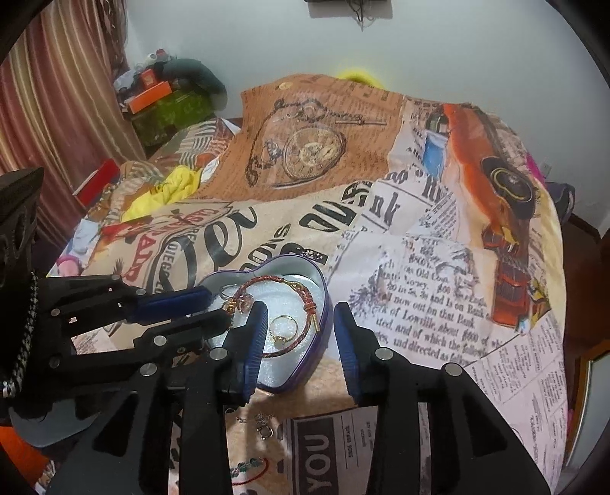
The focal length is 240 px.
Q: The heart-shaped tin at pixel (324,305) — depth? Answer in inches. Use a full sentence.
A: The depth of the heart-shaped tin at pixel (324,305) is 6.1 in.
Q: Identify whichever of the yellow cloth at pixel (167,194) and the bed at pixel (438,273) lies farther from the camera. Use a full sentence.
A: Of the two, the yellow cloth at pixel (167,194) and the bed at pixel (438,273), the farther is the yellow cloth.
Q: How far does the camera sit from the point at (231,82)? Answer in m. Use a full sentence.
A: The distance between the lens and the point at (231,82) is 1.225 m.
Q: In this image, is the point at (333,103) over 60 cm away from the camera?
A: No
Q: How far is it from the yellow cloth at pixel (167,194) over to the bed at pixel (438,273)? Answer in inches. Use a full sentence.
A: The yellow cloth at pixel (167,194) and the bed at pixel (438,273) are 21.3 in apart.
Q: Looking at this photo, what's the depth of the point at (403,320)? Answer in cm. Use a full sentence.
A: The range from the camera to the point at (403,320) is 16.2 cm.
